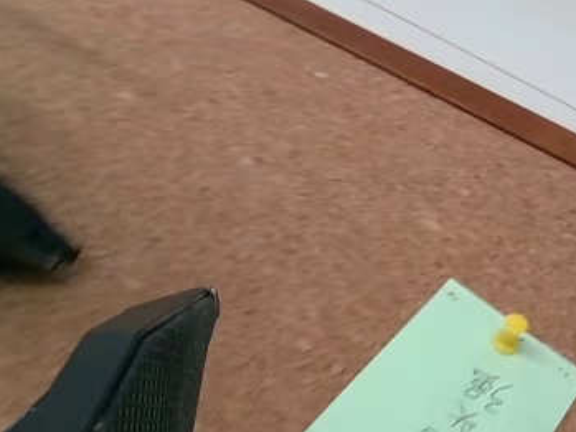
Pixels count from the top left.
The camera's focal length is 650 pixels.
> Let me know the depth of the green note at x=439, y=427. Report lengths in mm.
165
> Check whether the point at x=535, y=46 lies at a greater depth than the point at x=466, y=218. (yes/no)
Yes.
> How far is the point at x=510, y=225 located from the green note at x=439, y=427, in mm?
82
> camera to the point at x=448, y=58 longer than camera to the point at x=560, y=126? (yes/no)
Yes.
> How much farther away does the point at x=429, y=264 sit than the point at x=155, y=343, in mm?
121
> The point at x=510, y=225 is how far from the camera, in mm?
216
